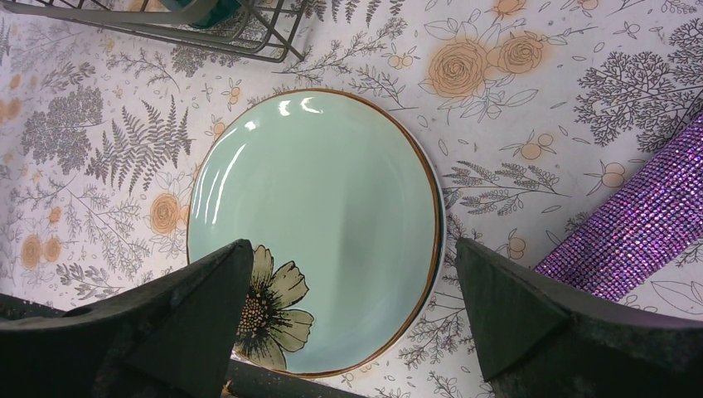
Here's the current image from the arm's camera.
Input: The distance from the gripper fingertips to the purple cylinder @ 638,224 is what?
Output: ~5.5 inches
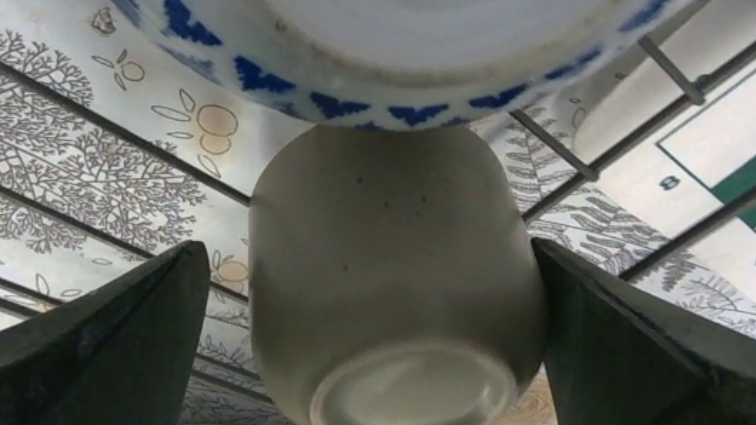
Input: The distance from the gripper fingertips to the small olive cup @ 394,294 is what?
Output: ~1.9 inches
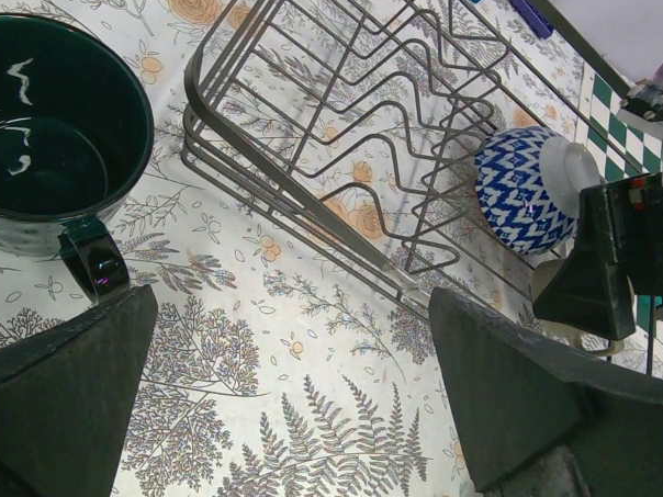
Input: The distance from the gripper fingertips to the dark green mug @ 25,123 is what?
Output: ~7.6 inches
